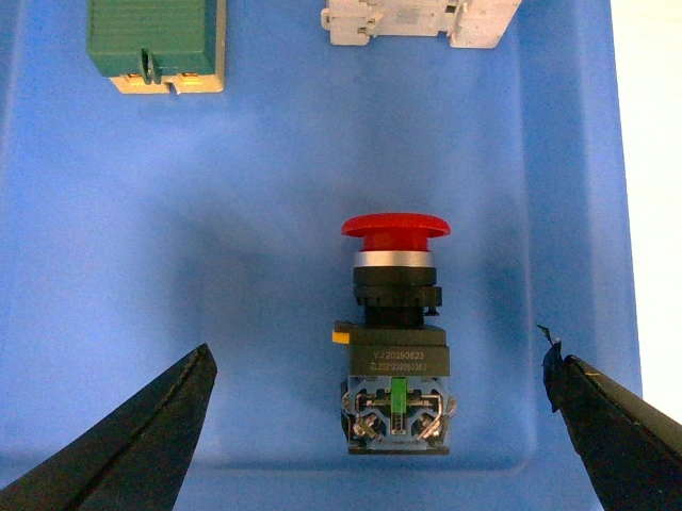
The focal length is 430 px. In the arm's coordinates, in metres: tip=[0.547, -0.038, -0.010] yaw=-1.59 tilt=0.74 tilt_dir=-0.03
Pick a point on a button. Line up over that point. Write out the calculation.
Button: pixel (394, 330)
Going straight down, the gripper lands at: (365, 352)
Offset right in the image: about 0.009 m
Offset up in the image: about 0.007 m
Image right, in the arm's axes = (cos(yaw), sin(yaw)) = (cos(-1.59), sin(-1.59)) = (-0.019, -1.000)
Image up, in the arm's axes = (-sin(yaw), cos(yaw)) = (1.000, -0.019)
Move = offset right * image right + offset up * image up = 0.009 * (-0.019, -1.000) + 0.007 * (1.000, -0.019) = (0.007, -0.009) m
New position = tip + move = (0.547, -0.038) + (0.007, -0.009) = (0.554, -0.047) m
Length of the move = sqrt(0.007^2 + (-0.009)^2) = 0.011 m
Already lined up (within 0.02 m)? 0.011 < 0.02, so yes
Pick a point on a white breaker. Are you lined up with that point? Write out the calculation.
White breaker: pixel (421, 19)
Going straight down, the gripper lands at: (365, 352)
Offset right in the image: about 0.023 m
Offset up in the image: about 0.135 m
Image right, in the arm's axes = (cos(yaw), sin(yaw)) = (cos(-1.59), sin(-1.59)) = (-0.019, -1.000)
Image up, in the arm's axes = (-sin(yaw), cos(yaw)) = (1.000, -0.019)
Move = offset right * image right + offset up * image up = 0.023 * (-0.019, -1.000) + 0.135 * (1.000, -0.019) = (0.135, -0.026) m
New position = tip + move = (0.547, -0.038) + (0.135, -0.026) = (0.682, -0.064) m
Length of the move = sqrt(0.135^2 + (-0.026)^2) = 0.137 m
Lined up (within 0.02 m)? 0.137 >= 0.02, so no
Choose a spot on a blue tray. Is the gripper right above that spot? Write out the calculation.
Blue tray: pixel (213, 266)
Going straight down, the gripper lands at: (365, 352)
Offset right in the image: about -0.059 m
Offset up in the image: about 0.033 m
Image right, in the arm's axes = (cos(yaw), sin(yaw)) = (cos(-1.59), sin(-1.59)) = (-0.019, -1.000)
Image up, in the arm's axes = (-sin(yaw), cos(yaw)) = (1.000, -0.019)
Move = offset right * image right + offset up * image up = -0.059 * (-0.019, -1.000) + 0.033 * (1.000, -0.019) = (0.034, 0.058) m
New position = tip + move = (0.547, -0.038) + (0.034, 0.058) = (0.581, 0.020) m
Length of the move = sqrt(0.034^2 + 0.058^2) = 0.067 m
Lined up (within 0.02 m)? 0.067 >= 0.02, so no
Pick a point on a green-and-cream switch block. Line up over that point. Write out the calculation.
Green-and-cream switch block: pixel (155, 43)
Going straight down, the gripper lands at: (365, 352)
Offset right in the image: about -0.076 m
Offset up in the image: about 0.106 m
Image right, in the arm's axes = (cos(yaw), sin(yaw)) = (cos(-1.59), sin(-1.59)) = (-0.019, -1.000)
Image up, in the arm's axes = (-sin(yaw), cos(yaw)) = (1.000, -0.019)
Move = offset right * image right + offset up * image up = -0.076 * (-0.019, -1.000) + 0.106 * (1.000, -0.019) = (0.107, 0.074) m
New position = tip + move = (0.547, -0.038) + (0.107, 0.074) = (0.654, 0.036) m
Length of the move = sqrt(0.107^2 + 0.074^2) = 0.130 m
Already lined up (within 0.02 m)? 0.130 >= 0.02, so no
